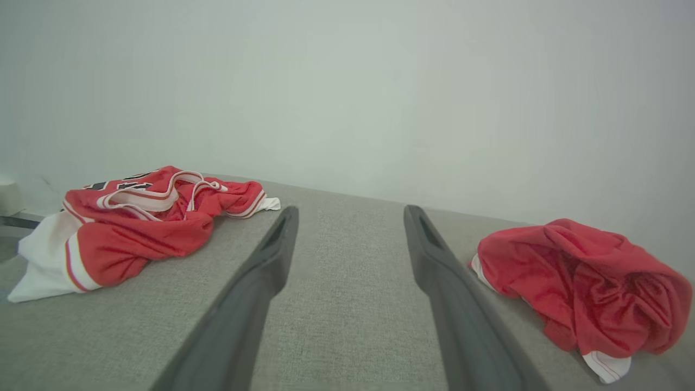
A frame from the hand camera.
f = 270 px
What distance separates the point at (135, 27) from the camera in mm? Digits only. 532
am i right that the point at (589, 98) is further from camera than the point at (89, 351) Yes
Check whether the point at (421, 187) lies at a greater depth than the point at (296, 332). Yes
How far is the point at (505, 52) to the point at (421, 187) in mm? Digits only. 347
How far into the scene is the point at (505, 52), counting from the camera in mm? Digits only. 555
